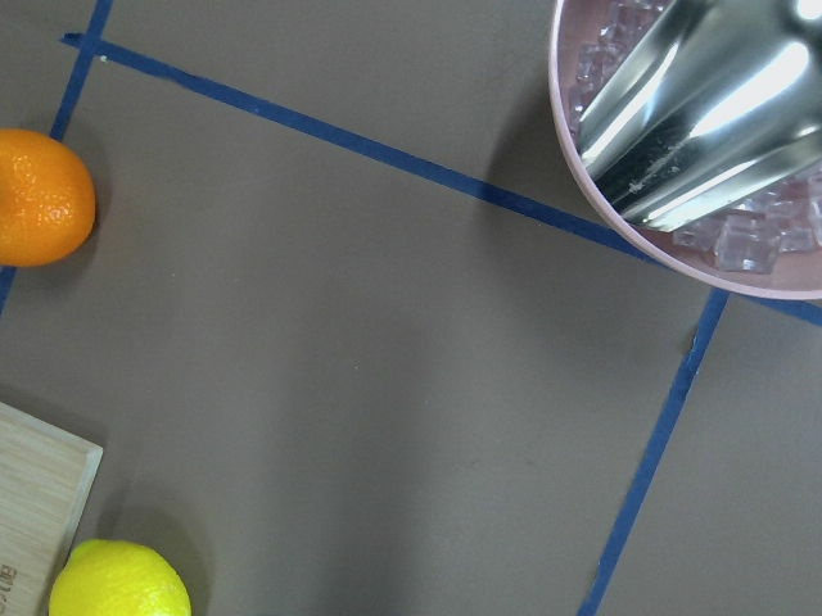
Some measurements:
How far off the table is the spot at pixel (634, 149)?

approximately 0.065 m

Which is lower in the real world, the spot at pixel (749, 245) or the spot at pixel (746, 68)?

the spot at pixel (749, 245)

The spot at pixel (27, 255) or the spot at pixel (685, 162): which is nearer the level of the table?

the spot at pixel (27, 255)

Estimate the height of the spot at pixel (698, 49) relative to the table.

approximately 0.077 m

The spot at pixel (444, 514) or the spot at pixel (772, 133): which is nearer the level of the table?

the spot at pixel (444, 514)

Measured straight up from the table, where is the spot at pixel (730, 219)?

approximately 0.052 m

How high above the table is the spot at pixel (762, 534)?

approximately 0.000 m

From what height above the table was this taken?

approximately 0.354 m

